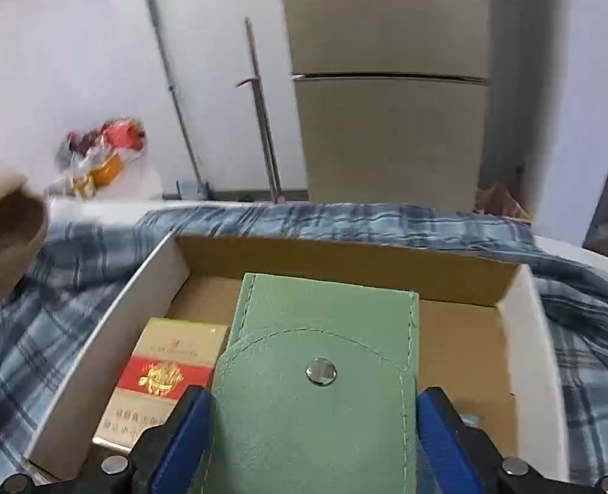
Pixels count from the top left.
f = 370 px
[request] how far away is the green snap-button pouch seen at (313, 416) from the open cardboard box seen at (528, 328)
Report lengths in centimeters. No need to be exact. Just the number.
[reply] 13
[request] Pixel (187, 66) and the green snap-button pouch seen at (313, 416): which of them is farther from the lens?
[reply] pixel (187, 66)
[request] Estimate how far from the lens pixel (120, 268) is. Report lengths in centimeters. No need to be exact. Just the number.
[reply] 28
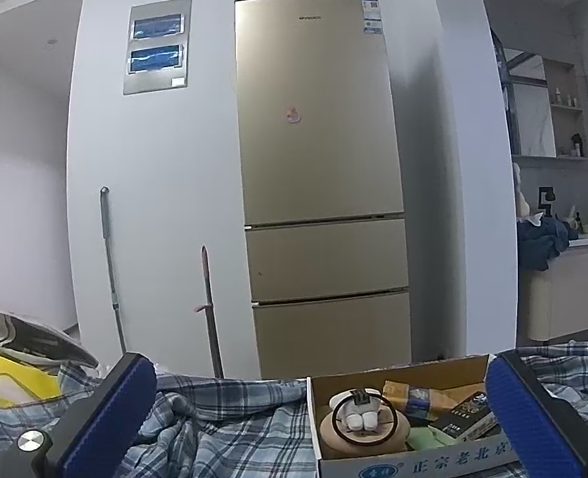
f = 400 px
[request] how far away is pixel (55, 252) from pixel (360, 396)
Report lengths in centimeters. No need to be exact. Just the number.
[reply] 360
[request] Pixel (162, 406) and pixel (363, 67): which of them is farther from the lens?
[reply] pixel (363, 67)
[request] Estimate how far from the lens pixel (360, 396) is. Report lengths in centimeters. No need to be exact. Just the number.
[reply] 32
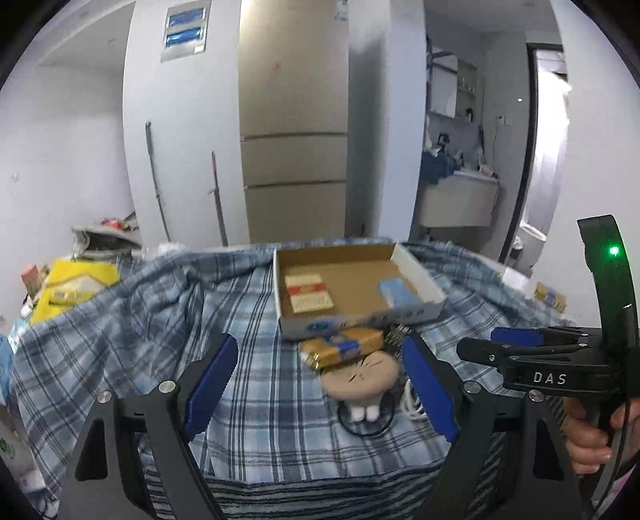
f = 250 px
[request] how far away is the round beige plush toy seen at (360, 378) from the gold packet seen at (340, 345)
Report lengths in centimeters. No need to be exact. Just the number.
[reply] 5
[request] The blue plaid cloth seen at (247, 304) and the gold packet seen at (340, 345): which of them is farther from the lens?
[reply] blue plaid cloth
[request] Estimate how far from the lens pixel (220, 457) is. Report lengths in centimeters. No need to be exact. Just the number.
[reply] 17
